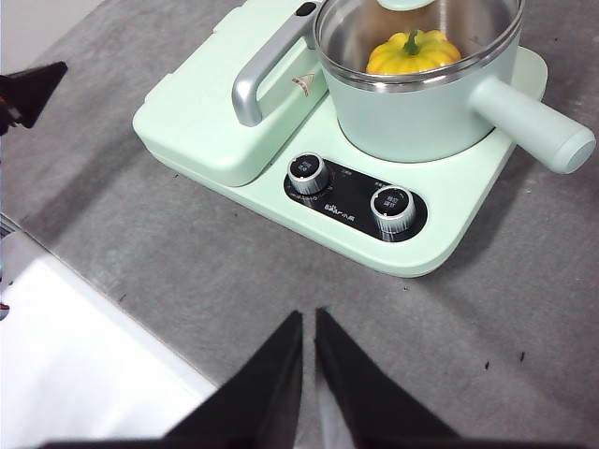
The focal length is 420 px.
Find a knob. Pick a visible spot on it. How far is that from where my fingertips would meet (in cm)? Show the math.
Where the fingertips would meet: at (310, 324), depth ≈ 12.3 cm
Knob: at (391, 203), depth ≈ 32.4 cm
Forward = object depth - fingertip depth = 32.4 - 12.3 = 20.1 cm
Right of the fingertips ≈ 6.4 cm
Down from the fingertips ≈ -4.5 cm
Total distance = sqrt(forward^2 + right^2 + down^2) = sqrt(20.1^2 + 6.4^2 + (-4.5)^2) = 21.6 cm
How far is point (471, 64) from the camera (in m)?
0.28
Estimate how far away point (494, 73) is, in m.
0.30
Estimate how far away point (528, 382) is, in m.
0.30
